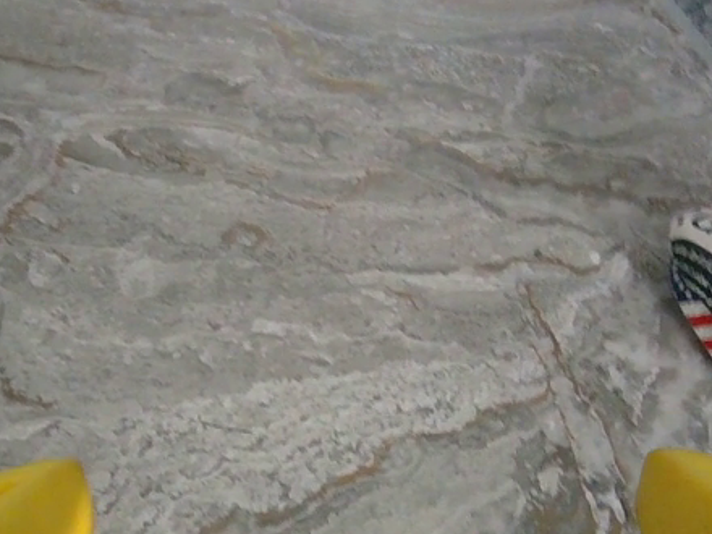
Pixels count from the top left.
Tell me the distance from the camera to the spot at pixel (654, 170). 258mm
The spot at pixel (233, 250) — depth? 210mm
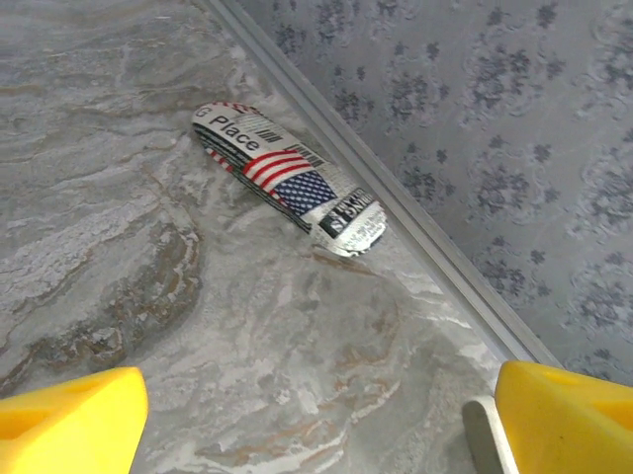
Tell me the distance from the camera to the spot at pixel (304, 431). 224mm
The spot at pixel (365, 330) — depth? 262mm
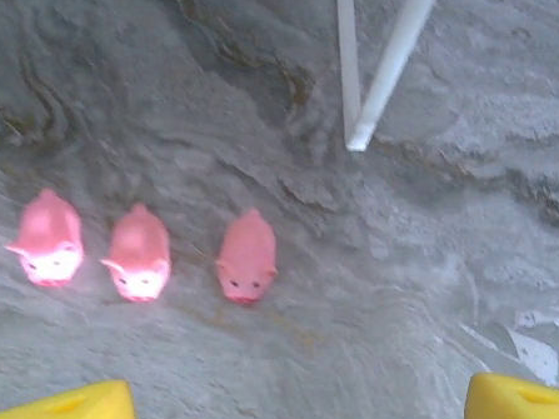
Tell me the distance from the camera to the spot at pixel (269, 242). 268mm
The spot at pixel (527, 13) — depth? 367mm
